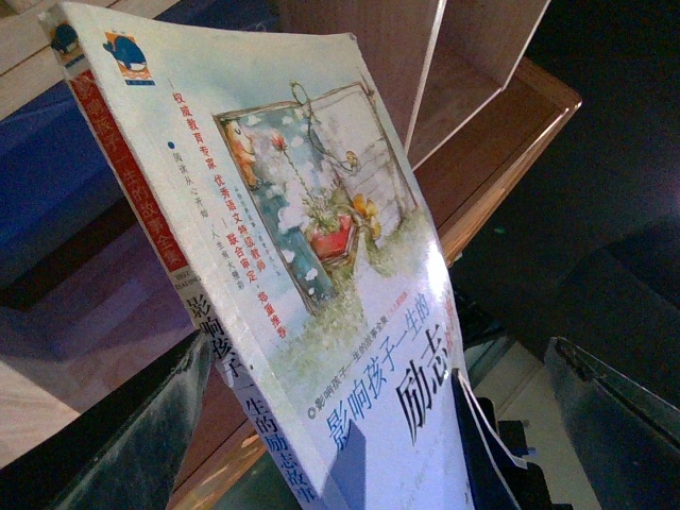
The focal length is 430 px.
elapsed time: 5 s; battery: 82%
Looking at this photo, what's the depth of the spot at [66, 410]? Report lengths in inches.
Answer:
23.6 in
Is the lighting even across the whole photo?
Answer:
No, the middle is fairly bright while the right side falls into deep shadow.
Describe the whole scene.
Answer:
A pale paperback with Chinese text and a painted cover picture of a doorway and flowers is tilted in the middle of the view. Dark gripper parts show at the lower edges, with one on each side. Behind the book are wooden surfaces, something dark blue and a very dark area on the right.
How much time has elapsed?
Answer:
The elapsed time is 5 s.
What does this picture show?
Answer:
It shows a tilted Chinese paperback with an illustrated cover, seen close up between dark gripper fingers, with wooden furniture behind it.
The spot at [269, 169] nearer to the lens than the spot at [41, 414]? Reply YES or NO.
Answer:
YES
the spot at [631, 430] further than 1.4 in from cam
Reply YES or NO.
Answer:
YES
Please tell me the depth of the thin white paperback near [318, 267] as seen from the camera. Report lengths in inches.
Answer:
5.7 in
